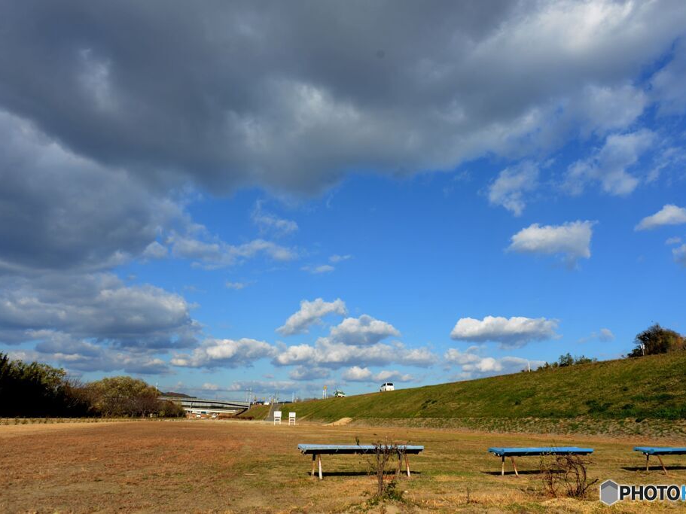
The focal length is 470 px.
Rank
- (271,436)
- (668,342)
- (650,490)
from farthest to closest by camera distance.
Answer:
(668,342), (271,436), (650,490)

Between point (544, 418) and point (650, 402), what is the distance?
28.6ft

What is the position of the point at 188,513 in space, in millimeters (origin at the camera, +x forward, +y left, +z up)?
(8608, 2820, -4705)

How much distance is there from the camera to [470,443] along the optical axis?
27.6m

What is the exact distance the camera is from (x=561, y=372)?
51587mm

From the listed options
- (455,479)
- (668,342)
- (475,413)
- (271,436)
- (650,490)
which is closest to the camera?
(650,490)

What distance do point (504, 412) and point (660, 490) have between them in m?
37.4

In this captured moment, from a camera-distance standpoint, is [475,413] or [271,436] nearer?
[271,436]

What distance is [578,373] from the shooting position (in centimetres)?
4784

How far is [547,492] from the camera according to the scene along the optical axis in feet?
32.0

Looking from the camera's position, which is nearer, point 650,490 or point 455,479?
point 650,490

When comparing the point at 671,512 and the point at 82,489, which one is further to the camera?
the point at 82,489

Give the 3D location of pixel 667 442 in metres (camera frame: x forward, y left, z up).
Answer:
(27.03, -18.77, -10.79)

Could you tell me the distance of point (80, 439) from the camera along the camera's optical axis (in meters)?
27.3

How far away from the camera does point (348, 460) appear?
18379 millimetres

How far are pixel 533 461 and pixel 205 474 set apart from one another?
39.8 feet

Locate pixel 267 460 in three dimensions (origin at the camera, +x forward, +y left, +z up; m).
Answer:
(17.68, 2.83, -7.69)

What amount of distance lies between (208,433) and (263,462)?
85.7 ft

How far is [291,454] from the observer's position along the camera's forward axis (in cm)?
2038

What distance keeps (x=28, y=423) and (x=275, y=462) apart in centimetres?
4895

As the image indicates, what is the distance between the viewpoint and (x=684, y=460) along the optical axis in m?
17.1

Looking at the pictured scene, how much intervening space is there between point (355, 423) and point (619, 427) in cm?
4838

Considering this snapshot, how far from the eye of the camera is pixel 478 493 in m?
10.0
